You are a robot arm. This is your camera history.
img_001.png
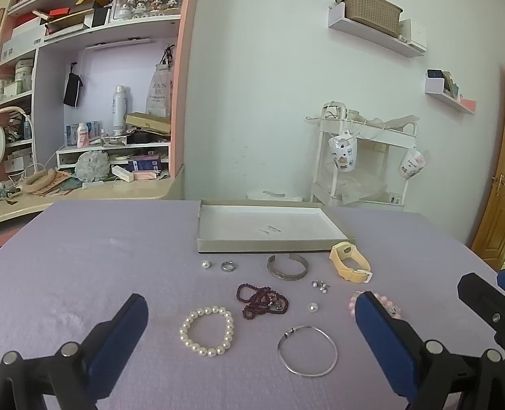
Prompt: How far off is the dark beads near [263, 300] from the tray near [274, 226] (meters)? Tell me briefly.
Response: Just about 0.232 metres.

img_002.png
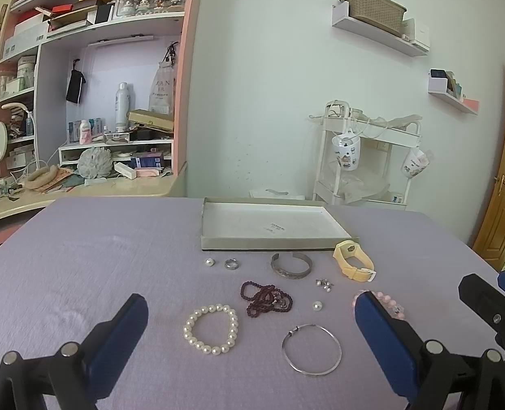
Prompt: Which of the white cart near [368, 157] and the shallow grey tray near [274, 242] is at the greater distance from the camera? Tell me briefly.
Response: Looks like the white cart.

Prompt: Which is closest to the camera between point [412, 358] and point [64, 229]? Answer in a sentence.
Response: The closer one is point [412, 358].

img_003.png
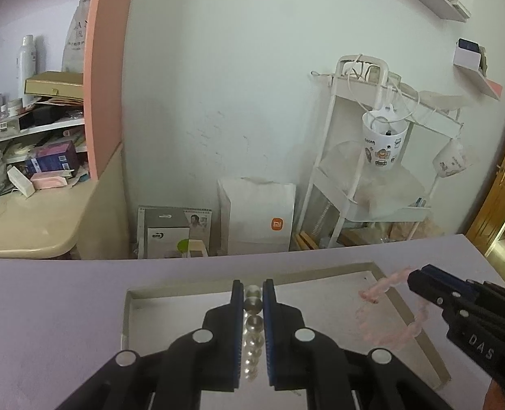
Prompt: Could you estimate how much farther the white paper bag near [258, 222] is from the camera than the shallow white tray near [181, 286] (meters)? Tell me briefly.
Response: 0.555 metres.

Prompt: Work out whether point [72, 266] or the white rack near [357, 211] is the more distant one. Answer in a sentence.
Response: The white rack near [357, 211] sits farther back.

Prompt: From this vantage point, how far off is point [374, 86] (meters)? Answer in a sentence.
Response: It's roughly 0.475 metres from the lens.

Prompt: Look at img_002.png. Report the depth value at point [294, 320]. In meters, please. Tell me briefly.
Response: Depth: 0.283 metres.

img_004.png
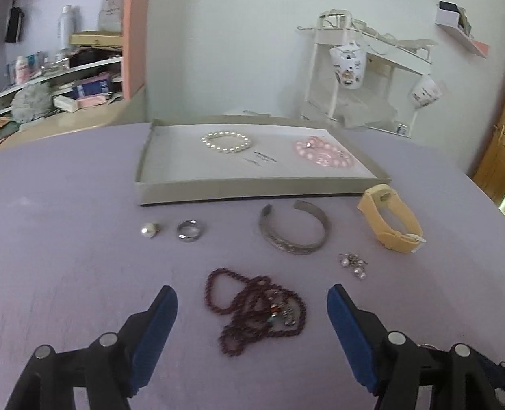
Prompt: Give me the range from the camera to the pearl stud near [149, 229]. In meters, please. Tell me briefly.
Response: 0.197 metres.

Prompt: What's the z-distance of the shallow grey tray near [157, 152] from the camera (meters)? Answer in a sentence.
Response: The depth is 0.303 metres.

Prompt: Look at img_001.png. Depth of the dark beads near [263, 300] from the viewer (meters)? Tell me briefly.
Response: 0.315 metres or so.

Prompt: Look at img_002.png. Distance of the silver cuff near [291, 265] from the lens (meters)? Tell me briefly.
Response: Roughly 0.396 metres.

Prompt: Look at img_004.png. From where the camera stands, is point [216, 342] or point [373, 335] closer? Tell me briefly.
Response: Point [373, 335], I think.

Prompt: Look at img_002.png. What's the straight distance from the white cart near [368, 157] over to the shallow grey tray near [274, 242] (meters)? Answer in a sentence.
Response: I get 0.964 metres.

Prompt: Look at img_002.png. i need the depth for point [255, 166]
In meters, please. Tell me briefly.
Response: Close to 1.122 metres.

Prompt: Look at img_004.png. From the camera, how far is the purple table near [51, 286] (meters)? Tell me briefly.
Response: Somewhere near 0.141 metres.

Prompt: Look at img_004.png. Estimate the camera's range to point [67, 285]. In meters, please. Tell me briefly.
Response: 0.147 metres, roughly.

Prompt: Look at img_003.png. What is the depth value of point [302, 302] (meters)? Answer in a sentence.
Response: The depth is 0.253 metres.

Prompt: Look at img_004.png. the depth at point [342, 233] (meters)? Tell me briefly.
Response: 0.235 metres or so.

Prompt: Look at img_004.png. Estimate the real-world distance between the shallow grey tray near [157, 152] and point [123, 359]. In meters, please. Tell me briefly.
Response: Roughly 0.282 metres.

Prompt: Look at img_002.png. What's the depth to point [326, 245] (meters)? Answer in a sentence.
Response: It's about 0.442 metres away.

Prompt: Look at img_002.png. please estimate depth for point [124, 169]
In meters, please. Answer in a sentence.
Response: The camera is 0.779 metres from point [124, 169].

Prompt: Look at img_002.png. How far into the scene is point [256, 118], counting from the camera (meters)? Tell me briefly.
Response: Close to 1.042 metres.

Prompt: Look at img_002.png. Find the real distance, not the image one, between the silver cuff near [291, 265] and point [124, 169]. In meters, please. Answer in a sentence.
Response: It's about 0.671 metres.

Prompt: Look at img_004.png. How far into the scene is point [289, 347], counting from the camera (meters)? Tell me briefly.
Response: 0.140 metres from the camera.

